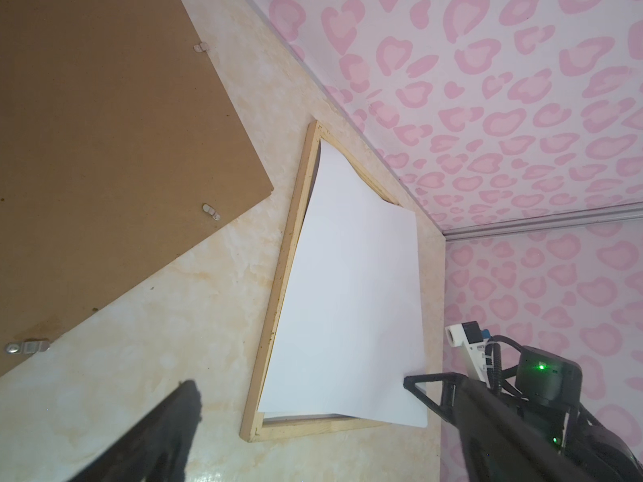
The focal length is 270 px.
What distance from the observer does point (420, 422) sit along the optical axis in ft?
1.544

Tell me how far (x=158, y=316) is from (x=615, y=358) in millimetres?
929

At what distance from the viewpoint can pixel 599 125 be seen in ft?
1.655

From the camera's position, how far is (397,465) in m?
0.553

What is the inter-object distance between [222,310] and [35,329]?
15.0 centimetres

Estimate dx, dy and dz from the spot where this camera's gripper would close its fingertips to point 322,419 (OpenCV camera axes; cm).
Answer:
(0.2, 20.3, 31.6)

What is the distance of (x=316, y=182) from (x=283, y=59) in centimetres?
19.2

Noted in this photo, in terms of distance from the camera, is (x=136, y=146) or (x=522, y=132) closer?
(x=136, y=146)

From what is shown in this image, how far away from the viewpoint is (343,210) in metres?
0.503

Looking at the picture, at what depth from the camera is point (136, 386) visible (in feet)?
0.822

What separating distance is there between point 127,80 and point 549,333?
0.983m

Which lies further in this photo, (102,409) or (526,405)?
(526,405)

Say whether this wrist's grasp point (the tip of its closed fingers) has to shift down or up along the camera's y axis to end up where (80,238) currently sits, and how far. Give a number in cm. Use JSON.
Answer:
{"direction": "up", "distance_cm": 5.3}

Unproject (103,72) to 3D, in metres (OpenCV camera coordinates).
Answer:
(-0.203, -0.147, 0.254)

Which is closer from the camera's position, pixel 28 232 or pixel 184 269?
pixel 28 232

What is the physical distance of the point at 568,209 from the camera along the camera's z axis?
731mm

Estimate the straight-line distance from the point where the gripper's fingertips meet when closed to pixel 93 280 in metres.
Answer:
0.242

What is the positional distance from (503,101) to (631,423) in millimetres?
696

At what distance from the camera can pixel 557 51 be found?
1.355 feet

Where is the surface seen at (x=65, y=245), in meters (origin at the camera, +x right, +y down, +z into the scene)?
(-0.209, 0.003, 0.224)

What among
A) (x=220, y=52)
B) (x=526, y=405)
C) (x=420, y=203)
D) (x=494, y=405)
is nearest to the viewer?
(x=494, y=405)

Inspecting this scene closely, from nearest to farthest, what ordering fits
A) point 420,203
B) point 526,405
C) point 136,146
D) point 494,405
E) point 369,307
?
1. point 494,405
2. point 136,146
3. point 526,405
4. point 369,307
5. point 420,203

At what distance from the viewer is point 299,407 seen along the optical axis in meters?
0.385

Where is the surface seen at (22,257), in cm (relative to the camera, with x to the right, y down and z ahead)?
(-22.4, 1.2, 20.6)

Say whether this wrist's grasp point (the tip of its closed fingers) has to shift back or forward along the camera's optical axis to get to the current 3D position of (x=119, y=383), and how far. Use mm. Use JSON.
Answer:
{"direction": "forward", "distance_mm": 148}

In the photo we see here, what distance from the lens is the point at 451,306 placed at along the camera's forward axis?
34.93 inches

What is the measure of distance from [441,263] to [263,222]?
0.683 metres
